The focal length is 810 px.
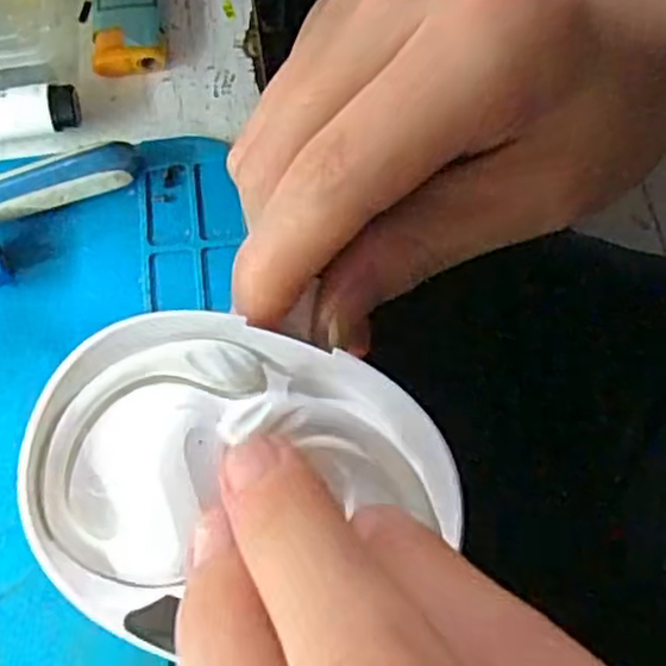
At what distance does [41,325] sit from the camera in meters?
0.22

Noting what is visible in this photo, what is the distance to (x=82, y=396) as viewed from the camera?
0.533ft

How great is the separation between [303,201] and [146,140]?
0.313ft

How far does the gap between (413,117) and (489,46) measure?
0.064ft

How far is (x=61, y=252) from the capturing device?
0.23 m

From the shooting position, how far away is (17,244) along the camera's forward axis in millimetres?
226

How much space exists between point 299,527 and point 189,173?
139 millimetres

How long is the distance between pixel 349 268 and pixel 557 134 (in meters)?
0.05

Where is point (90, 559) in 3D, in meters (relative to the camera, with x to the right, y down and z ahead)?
(-0.048, 0.043, 0.159)

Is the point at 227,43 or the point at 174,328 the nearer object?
the point at 174,328

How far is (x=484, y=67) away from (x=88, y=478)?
113mm

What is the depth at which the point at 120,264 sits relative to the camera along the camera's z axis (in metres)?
0.23

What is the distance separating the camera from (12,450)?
0.696 ft

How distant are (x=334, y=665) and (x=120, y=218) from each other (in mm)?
155

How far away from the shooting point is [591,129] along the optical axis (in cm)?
18.0

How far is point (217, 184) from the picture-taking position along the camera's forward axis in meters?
0.23

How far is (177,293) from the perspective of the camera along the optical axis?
0.741 feet

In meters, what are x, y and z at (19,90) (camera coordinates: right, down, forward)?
(-0.093, -0.073, 0.224)

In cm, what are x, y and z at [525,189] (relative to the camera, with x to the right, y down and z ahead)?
(4.2, -3.3, 18.4)
